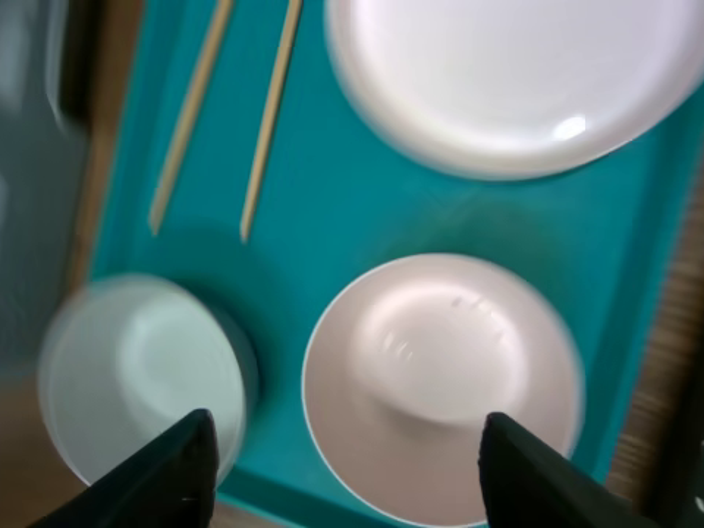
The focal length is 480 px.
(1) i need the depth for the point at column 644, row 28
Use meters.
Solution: 0.226 m
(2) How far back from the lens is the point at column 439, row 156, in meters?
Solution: 0.243 m
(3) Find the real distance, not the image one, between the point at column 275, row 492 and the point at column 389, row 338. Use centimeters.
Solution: 11.6 cm
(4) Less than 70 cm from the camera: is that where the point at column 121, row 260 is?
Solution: yes
